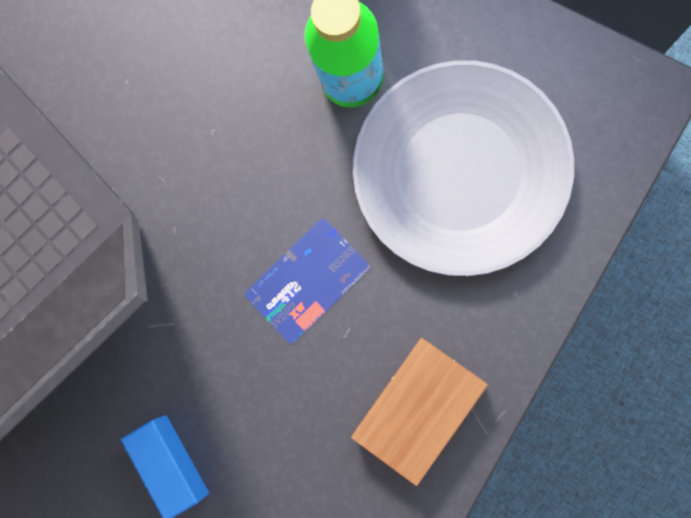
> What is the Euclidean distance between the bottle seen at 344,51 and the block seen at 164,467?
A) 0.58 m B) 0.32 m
B
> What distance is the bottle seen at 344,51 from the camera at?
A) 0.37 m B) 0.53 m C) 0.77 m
B
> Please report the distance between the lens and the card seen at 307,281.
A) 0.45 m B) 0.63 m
B
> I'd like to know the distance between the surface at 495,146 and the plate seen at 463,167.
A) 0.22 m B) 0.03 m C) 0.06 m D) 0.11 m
B
